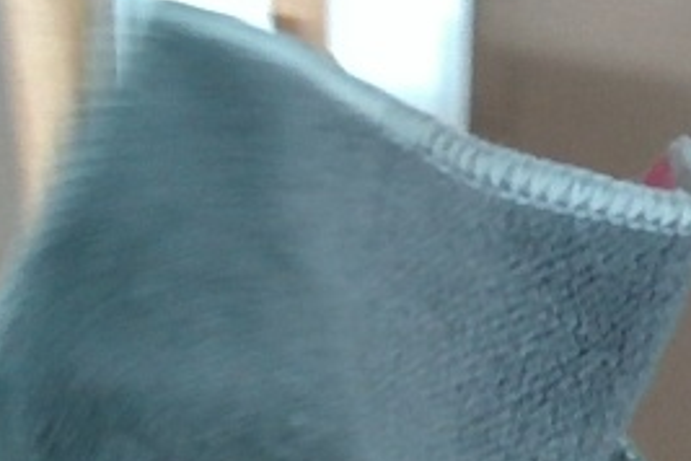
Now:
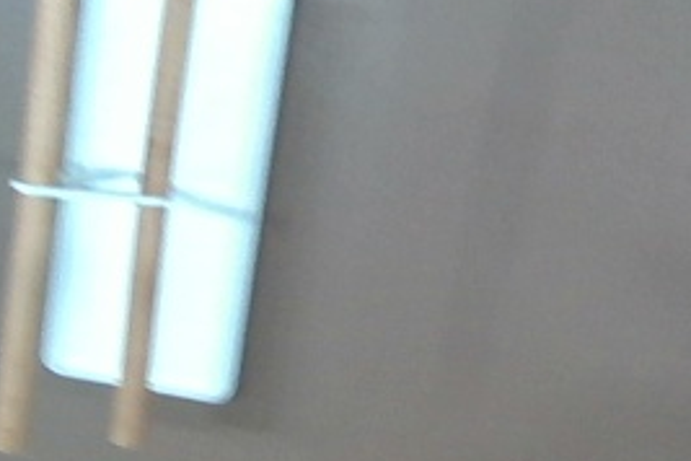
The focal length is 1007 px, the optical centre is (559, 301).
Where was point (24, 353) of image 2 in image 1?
out of view
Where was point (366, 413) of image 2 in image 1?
out of view
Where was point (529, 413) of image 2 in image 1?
out of view
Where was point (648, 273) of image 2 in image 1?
out of view
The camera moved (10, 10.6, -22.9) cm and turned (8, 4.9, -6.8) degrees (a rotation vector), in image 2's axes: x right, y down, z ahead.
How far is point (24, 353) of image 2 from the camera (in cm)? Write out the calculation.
Same point in image 1: out of view, so can't triangulate
Estimated depth ≈ 44.4 cm
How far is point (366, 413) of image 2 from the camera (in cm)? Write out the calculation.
Same point in image 1: out of view, so can't triangulate
Estimated depth ≈ 58.8 cm
